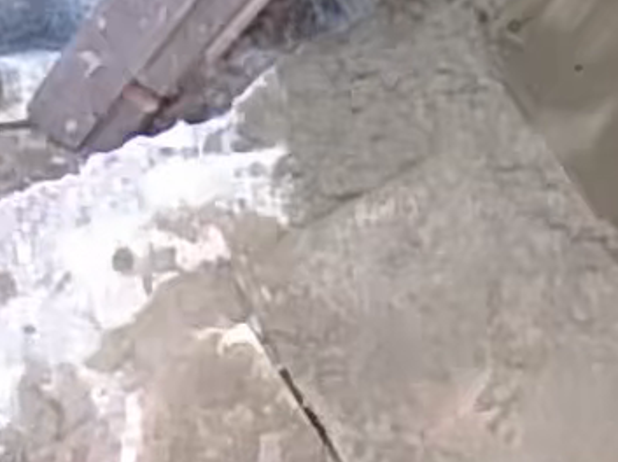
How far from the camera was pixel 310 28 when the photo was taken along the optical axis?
62.44 inches

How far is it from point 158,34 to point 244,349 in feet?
1.165

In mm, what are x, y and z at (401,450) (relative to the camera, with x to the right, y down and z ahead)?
(84, 202, 1158)

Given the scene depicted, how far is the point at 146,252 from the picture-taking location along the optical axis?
1254mm

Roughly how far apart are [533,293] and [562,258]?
0.045 m

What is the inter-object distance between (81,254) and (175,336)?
0.478 feet

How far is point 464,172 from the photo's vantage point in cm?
123.6

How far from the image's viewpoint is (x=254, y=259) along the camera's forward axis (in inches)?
48.38

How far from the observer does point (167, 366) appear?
120.2cm

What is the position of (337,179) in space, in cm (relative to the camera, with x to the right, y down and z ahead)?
(2.8, -5.4, 126.8)

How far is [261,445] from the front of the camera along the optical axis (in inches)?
46.44

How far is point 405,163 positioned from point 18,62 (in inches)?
22.13

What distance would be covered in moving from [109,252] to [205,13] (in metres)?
0.272

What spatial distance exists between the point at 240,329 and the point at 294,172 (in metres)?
0.186

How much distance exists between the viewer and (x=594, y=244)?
1207mm

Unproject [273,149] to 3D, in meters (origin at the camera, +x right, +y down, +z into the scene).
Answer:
(-0.038, -0.088, 1.305)

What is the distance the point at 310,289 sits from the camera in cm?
120.5

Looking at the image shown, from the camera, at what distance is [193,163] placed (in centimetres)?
131.4
